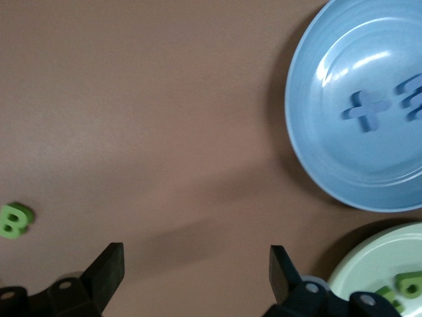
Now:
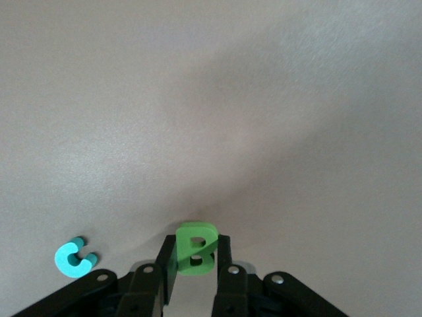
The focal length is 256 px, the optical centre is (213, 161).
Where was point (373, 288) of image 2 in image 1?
[144, 263]
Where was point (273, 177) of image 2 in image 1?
[77, 175]
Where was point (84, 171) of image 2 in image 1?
out of view
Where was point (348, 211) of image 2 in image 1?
[128, 207]
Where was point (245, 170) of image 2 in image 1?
[58, 166]
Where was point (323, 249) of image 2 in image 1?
[110, 230]
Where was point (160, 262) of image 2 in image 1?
on the gripper
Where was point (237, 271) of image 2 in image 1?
on the gripper
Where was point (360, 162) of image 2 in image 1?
[137, 174]
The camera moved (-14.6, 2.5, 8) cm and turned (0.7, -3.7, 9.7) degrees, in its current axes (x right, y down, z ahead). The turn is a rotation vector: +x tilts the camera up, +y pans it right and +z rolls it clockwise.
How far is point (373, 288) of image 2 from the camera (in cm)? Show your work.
Match in image 1: (144, 263)
Lens distortion: small
With the camera's turn undone = (144, 263) rotated by (-0.7, 3.7, -9.7) degrees = (179, 274)
Disparity in x = 179 - 373 = -194 px
Pixels from centre = 179 - 213 = -34 px
Depth = (focal length × move right - pixels from centre × move ahead) / disparity = (256 × (-14.6) - (-34) × 8) / (-194) = (-3737.6 - (-272)) / (-194) = -3465.6 / (-194) = 17.9 cm
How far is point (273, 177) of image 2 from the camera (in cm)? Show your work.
Match in image 1: (77, 175)
Lens distortion: small
With the camera's turn undone = (77, 175) rotated by (-0.7, 3.7, -9.7) degrees = (102, 198)
Disparity in x = 102 - 273 = -171 px
Pixels from centre = 102 - 213 = -111 px
Depth = (focal length × move right - pixels from centre × move ahead) / disparity = (256 × (-14.6) - (-111) × 8) / (-171) = (-3737.6 - (-888)) / (-171) = -2849.6 / (-171) = 16.7 cm
